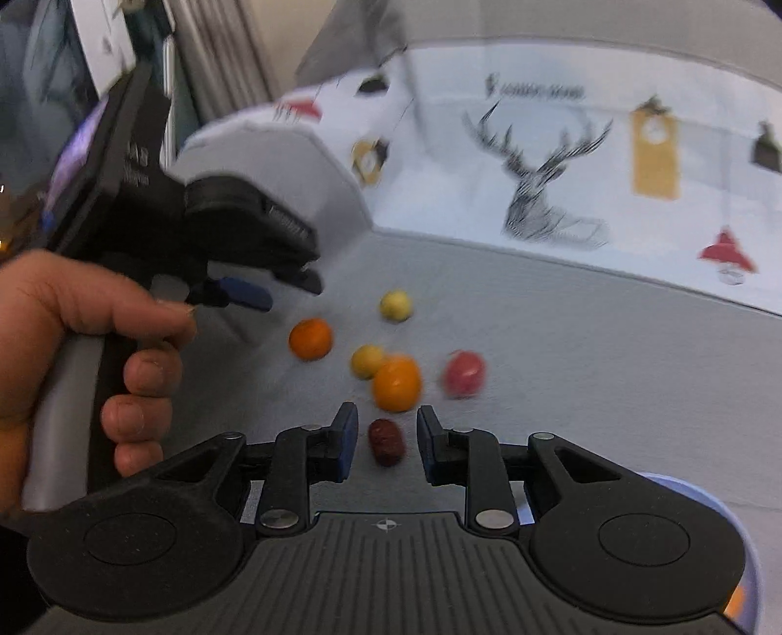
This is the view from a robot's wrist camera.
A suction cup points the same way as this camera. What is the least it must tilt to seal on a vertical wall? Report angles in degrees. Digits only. 44
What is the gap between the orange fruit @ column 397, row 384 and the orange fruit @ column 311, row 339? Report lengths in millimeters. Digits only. 66
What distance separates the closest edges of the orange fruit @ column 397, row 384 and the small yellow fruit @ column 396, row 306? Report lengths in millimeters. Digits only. 54
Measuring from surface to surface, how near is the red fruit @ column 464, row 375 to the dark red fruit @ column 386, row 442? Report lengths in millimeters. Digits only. 41
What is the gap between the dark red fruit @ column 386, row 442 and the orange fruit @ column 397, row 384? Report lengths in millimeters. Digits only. 10
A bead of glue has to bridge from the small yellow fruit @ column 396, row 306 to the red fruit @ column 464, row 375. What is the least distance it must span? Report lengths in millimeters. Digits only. 69
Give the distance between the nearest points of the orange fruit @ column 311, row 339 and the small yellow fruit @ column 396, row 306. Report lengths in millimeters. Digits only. 47
